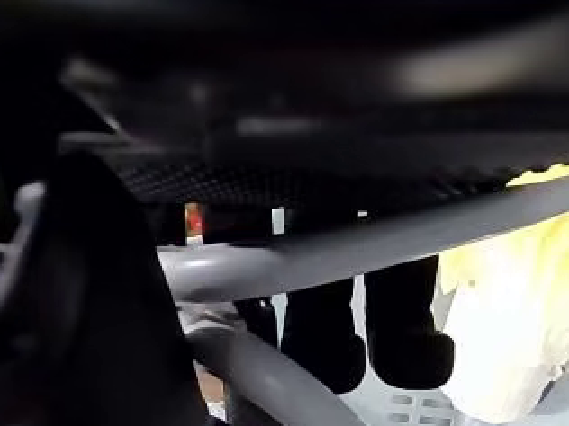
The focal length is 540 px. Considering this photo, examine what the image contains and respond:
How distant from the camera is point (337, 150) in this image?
6.2 cm

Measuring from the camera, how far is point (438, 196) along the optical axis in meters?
0.08

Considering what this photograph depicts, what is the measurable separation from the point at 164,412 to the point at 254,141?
3.1 centimetres

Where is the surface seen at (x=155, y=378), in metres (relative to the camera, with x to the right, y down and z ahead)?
(-0.014, 0.018, 0.057)

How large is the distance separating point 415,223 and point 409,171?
0.066 feet

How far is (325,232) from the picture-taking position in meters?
0.08

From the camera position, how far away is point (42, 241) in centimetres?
4.8

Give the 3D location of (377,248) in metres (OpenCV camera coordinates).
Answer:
(0.014, 0.006, 0.084)

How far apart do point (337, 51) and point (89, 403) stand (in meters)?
0.04

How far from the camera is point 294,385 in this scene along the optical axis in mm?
78

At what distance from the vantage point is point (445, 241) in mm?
88

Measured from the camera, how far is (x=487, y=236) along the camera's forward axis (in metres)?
0.09

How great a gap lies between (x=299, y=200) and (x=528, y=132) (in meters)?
0.03

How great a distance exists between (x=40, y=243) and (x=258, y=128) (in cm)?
2.4

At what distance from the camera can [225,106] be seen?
56mm

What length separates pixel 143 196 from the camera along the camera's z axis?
0.239 feet

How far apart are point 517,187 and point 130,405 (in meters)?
0.07

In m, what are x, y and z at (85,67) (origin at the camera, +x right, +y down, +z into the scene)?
(-0.018, -0.013, 0.053)
